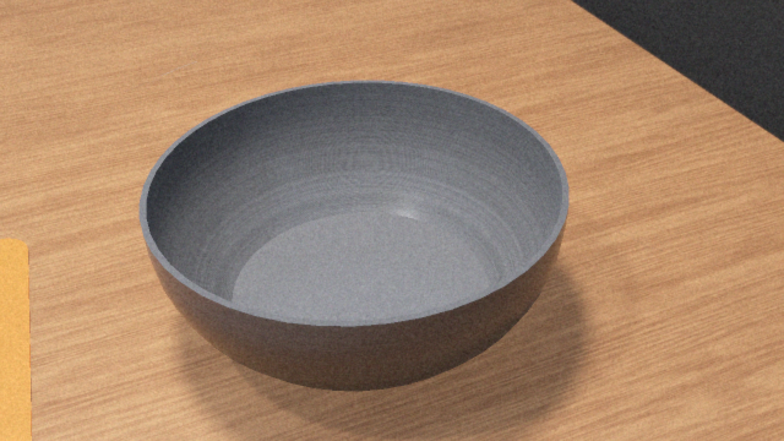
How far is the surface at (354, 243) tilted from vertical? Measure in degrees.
90
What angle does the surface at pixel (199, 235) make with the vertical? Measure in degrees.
31
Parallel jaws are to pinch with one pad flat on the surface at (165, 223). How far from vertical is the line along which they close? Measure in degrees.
77
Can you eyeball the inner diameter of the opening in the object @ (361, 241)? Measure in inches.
5.1
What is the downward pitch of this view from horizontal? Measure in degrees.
37
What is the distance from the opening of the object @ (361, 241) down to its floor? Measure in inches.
1.8
